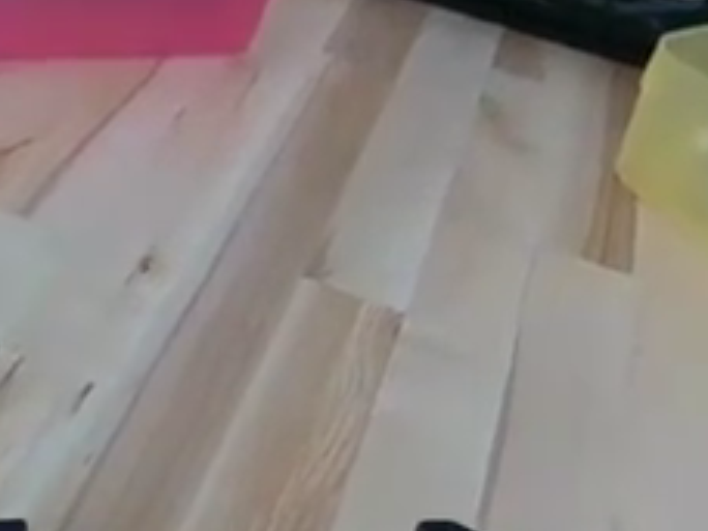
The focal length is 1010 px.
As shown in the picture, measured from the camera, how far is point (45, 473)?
30.3 centimetres

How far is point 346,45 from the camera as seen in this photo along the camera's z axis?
1.920 feet

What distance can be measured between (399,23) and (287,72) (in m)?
0.105

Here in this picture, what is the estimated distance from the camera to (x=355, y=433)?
1.170 ft

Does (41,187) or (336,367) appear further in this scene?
(41,187)

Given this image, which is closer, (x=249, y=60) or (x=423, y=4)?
(x=249, y=60)

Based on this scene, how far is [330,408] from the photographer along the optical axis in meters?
0.363

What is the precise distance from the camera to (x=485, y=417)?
38.2cm

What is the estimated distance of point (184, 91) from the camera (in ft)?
1.657

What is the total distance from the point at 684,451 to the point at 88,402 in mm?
221

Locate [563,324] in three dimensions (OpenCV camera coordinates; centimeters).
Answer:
(8.3, 2.5, 43.9)

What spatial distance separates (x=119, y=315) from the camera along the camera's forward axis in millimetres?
369

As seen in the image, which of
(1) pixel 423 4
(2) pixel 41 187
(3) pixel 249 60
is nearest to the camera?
(2) pixel 41 187

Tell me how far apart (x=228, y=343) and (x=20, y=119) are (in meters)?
0.161

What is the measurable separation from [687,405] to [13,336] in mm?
260

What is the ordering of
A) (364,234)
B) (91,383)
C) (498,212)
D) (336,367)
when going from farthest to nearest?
(498,212)
(364,234)
(336,367)
(91,383)

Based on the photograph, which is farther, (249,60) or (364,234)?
(249,60)

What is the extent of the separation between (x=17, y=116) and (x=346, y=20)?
22.6cm

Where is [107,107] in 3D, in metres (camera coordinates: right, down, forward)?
(-0.117, -0.075, 0.475)

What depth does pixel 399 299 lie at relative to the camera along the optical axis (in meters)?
0.422

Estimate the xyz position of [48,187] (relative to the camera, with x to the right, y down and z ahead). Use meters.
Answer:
(-0.129, -0.034, 0.416)

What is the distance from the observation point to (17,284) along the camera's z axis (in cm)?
36.6

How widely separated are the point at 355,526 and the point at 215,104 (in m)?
0.251
